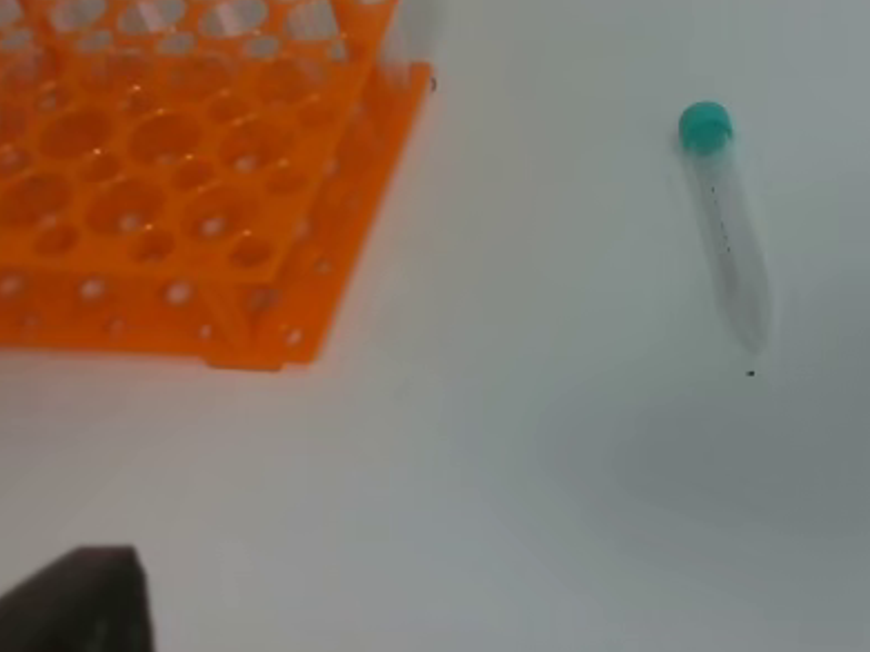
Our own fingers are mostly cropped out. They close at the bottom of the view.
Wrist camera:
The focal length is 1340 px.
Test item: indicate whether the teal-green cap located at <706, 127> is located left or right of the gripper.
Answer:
Right.
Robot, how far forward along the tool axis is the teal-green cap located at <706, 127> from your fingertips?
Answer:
0.440 metres.
